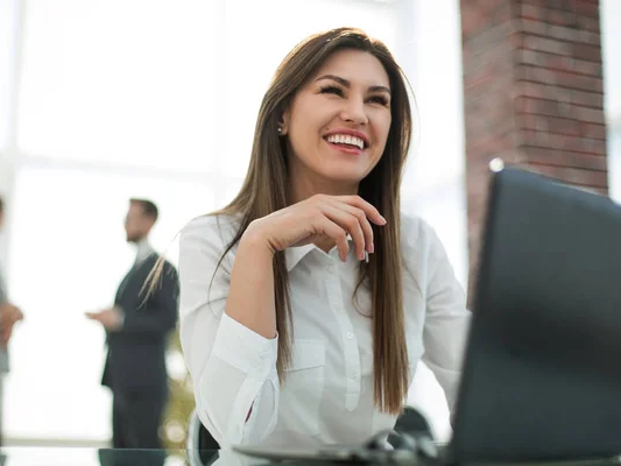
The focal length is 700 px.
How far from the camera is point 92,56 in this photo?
5.22 m

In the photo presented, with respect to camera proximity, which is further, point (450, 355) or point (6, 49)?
point (6, 49)

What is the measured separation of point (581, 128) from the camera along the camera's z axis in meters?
3.03

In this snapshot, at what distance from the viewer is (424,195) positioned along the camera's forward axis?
5819 millimetres

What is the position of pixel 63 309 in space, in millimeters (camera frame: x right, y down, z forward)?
(-1789, 553, 5061)

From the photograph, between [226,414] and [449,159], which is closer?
[226,414]

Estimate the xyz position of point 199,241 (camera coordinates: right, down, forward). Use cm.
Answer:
(-19, 1, 119)

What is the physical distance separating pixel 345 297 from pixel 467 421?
0.76 m

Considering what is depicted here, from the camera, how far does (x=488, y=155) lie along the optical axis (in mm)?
3082

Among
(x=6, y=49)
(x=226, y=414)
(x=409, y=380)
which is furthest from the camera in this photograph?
(x=6, y=49)

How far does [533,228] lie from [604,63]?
2977mm

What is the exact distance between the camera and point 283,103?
1.31 m

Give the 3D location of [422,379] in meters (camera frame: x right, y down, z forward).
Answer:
(0.93, 1.22, 5.87)

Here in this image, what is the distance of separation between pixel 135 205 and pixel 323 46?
8.44 ft

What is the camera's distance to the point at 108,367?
3.39 m

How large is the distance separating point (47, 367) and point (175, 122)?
2053mm

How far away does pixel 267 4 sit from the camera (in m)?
5.78

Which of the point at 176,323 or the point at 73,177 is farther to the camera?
the point at 73,177

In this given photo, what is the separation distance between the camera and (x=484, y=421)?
51 centimetres

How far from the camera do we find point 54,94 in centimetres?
516

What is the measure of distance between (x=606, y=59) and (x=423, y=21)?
8.70ft

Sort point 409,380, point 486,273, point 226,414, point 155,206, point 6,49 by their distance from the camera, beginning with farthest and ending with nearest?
point 6,49 > point 155,206 > point 409,380 > point 226,414 > point 486,273

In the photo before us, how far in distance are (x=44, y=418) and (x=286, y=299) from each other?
431 cm
